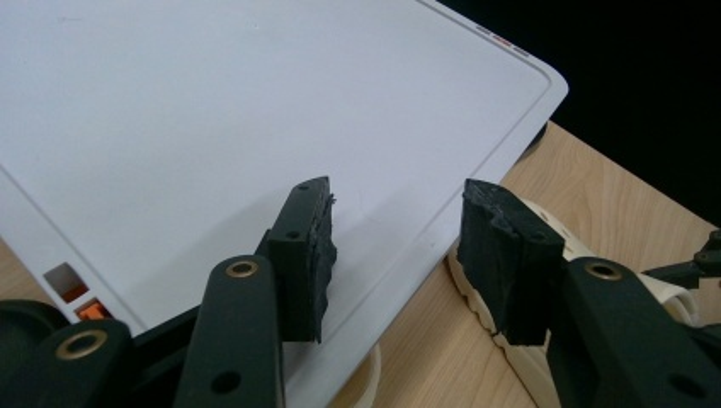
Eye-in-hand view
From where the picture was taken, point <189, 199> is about 114 millimetres away.
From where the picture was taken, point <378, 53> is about 188 millimetres away.
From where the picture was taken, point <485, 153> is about 150 millimetres away.
